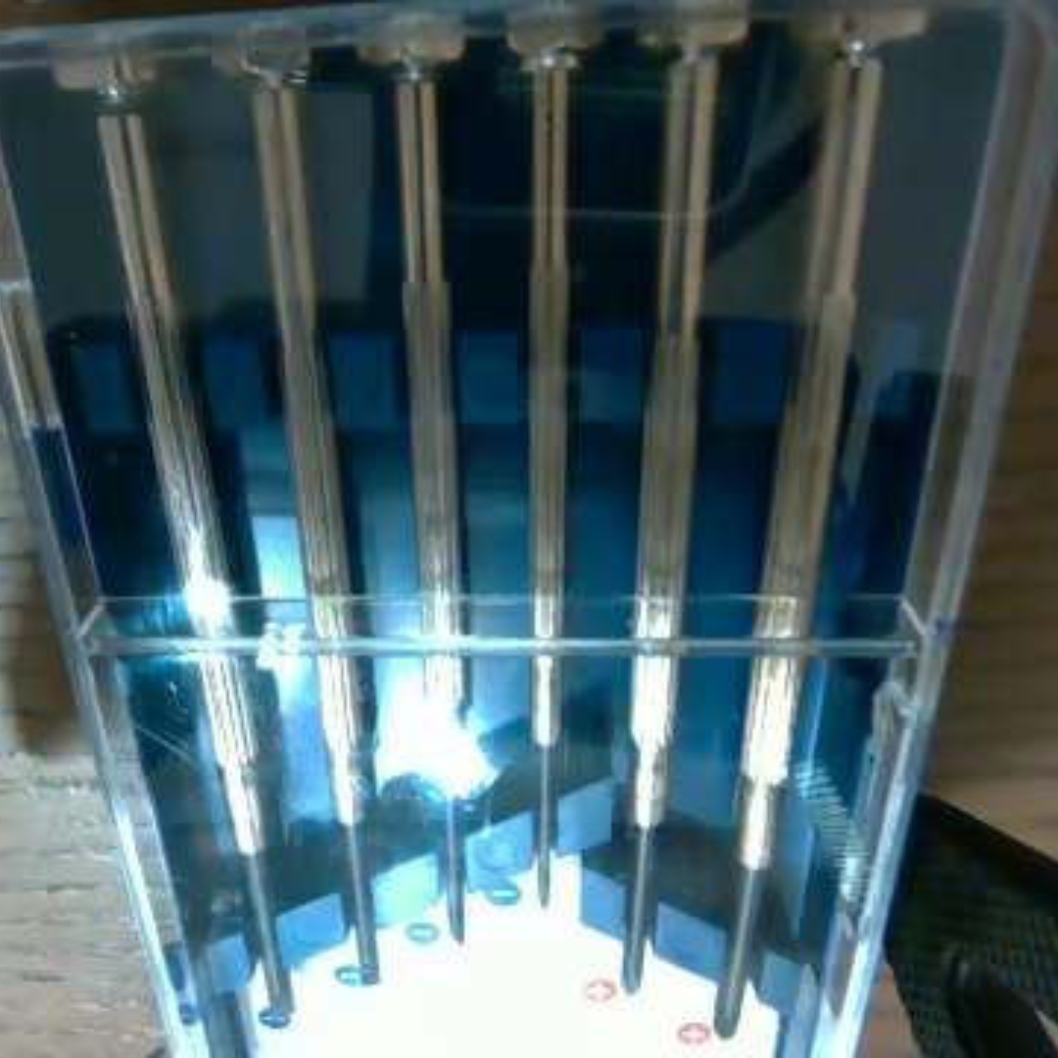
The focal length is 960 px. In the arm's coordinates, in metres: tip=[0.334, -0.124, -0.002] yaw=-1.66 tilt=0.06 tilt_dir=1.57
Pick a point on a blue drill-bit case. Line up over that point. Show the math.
Blue drill-bit case: pixel (504, 988)
Where the gripper would land: (414, 853)
Error right in the image ~ 0.010 m
Error up in the image ~ -0.020 m
Image right, in the arm's axes = (cos(yaw), sin(yaw)) = (cos(-1.66), sin(-1.66)) = (-0.089, -0.996)
Image up, in the arm's axes = (-sin(yaw), cos(yaw)) = (0.996, -0.089)
Move = error right * image right + error up * image up = 0.010 * (-0.089, -0.996) + (-0.020) * (0.996, -0.089) = (-0.021, -0.008) m
New position = tip + move = (0.334, -0.124) + (-0.021, -0.008) = (0.313, -0.132) m
Distance to move = sqrt((-0.021)**2 + (-0.008)**2) = 0.022 m
Lined up before the move (within 0.02 m)? 0.022 >= 0.02, so no
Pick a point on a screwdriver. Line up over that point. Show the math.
Screwdriver: pixel (183, 471)
Where the gripper would land: (414, 853)
Error right in the image ~ -0.020 m
Error up in the image ~ 0.041 m
Image right, in the arm's axes = (cos(yaw), sin(yaw)) = (cos(-1.66), sin(-1.66)) = (-0.089, -0.996)
Image up, in the arm's axes = (-sin(yaw), cos(yaw)) = (0.996, -0.089)
Move = error right * image right + error up * image up = -0.020 * (-0.089, -0.996) + 0.041 * (0.996, -0.089) = (0.043, 0.016) m
New position = tip + move = (0.334, -0.124) + (0.043, 0.016) = (0.377, -0.108) m
Distance to move = sqrt(0.043**2 + 0.016**2) = 0.046 m
Lined up before the move (within 0.02 m)? 0.046 >= 0.02, so no
